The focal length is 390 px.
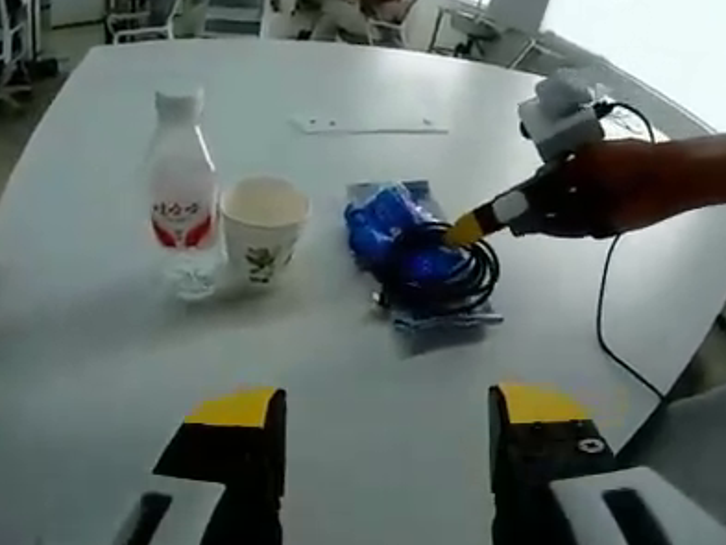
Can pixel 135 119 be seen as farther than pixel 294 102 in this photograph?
No

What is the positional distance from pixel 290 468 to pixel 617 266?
1.642 feet

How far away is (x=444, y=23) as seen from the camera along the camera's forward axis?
2.747m

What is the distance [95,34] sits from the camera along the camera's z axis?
10.158ft

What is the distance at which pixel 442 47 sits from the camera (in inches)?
113.91

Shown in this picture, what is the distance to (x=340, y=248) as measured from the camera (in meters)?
0.397

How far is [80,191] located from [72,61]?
3.635m

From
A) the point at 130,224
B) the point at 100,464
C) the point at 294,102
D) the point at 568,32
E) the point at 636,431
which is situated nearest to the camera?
the point at 100,464

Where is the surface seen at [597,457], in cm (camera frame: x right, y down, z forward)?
(5.2, 4.5, 7.0)

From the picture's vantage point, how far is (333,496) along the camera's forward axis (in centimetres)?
22.7

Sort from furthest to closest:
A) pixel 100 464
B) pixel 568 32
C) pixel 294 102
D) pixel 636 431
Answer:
pixel 568 32 → pixel 294 102 → pixel 636 431 → pixel 100 464

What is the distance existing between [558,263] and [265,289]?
0.358 m

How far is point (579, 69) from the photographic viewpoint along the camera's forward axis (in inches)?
86.02

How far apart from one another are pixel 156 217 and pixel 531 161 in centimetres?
66.2

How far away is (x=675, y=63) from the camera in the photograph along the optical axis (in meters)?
1.594

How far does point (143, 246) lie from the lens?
1.109ft

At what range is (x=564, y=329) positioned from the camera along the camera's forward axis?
0.373 m

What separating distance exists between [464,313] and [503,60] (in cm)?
165.1

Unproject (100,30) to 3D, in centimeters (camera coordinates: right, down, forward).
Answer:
(-327.2, -273.5, 321.1)

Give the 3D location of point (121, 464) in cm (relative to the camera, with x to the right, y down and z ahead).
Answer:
(-16.2, 13.4, 20.1)

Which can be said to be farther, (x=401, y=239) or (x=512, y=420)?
(x=401, y=239)

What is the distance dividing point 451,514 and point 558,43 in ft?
10.098
